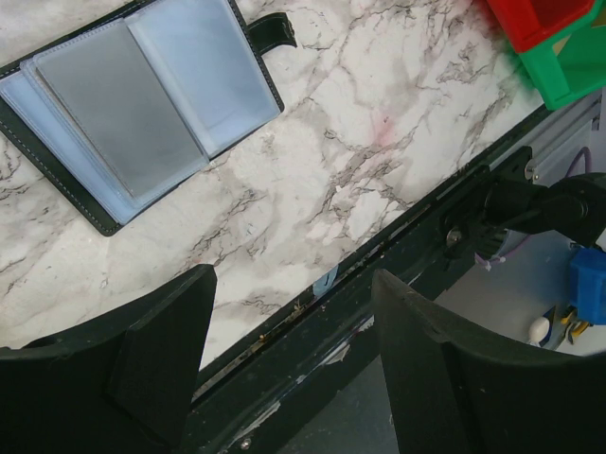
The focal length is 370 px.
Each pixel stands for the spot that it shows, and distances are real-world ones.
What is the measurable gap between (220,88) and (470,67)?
0.301 meters

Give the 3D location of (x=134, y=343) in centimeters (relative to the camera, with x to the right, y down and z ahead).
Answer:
(-3.8, 2.5, 8.2)

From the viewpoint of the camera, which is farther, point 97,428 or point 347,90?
point 347,90

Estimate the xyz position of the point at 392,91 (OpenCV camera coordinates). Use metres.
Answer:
(0.083, -0.134, 0.353)

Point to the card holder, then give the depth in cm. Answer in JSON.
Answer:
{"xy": [222, 71], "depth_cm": 24.3}

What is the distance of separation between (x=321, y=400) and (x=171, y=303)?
14.20 inches

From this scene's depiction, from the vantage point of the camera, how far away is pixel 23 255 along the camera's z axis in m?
0.220

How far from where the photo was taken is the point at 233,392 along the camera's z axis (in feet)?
1.133

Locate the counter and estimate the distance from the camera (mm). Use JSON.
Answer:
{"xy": [379, 123], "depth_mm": 353}

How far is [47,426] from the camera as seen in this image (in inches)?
2.31

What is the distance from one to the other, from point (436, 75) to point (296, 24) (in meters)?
0.174

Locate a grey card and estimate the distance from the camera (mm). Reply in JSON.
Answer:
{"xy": [118, 109], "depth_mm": 215}

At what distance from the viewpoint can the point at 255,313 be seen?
333 millimetres

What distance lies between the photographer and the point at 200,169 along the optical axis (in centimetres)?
25.3

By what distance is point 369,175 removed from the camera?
0.366 metres

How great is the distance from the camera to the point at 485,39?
409 millimetres

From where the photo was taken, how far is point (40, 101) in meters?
0.195

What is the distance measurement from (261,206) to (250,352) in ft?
0.464

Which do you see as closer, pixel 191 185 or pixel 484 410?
pixel 484 410

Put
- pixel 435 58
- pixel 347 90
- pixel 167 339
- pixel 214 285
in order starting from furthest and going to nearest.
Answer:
1. pixel 435 58
2. pixel 347 90
3. pixel 214 285
4. pixel 167 339
